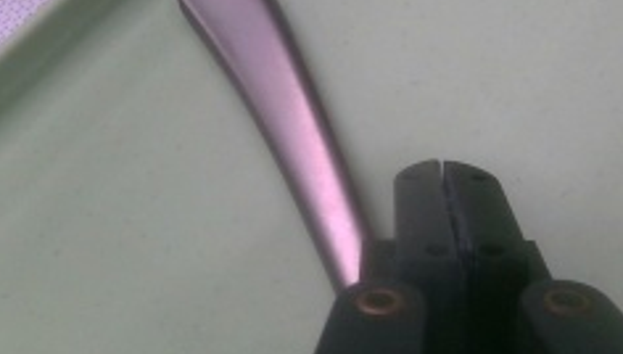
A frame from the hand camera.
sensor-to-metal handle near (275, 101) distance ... 12.3 centimetres.
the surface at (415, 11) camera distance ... 12.6 centimetres.
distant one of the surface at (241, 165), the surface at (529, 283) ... The surface at (241, 165).
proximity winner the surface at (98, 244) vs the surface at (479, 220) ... The surface at (479, 220).
